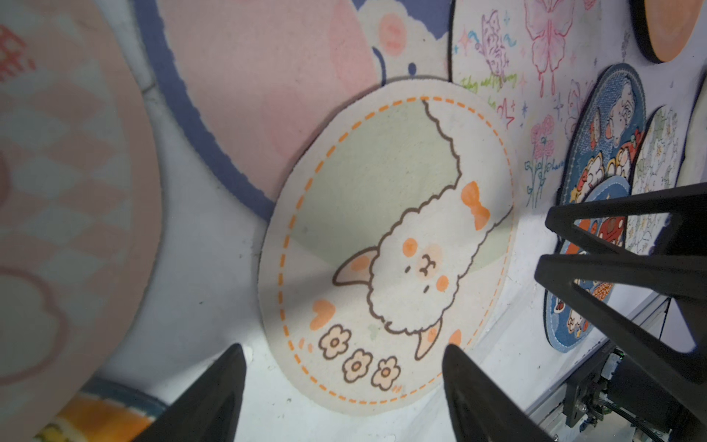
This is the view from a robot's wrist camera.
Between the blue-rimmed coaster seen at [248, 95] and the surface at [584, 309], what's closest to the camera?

The blue-rimmed coaster seen at [248, 95].

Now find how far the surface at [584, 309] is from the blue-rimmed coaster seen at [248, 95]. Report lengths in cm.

18.7 centimetres.

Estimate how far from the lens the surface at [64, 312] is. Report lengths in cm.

7.4 centimetres.

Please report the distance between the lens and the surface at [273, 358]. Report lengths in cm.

11.1 centimetres.

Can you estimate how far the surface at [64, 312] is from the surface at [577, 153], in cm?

31.2 centimetres.

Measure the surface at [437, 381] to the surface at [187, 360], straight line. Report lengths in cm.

15.5 centimetres.

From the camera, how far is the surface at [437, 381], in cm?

17.2 centimetres.

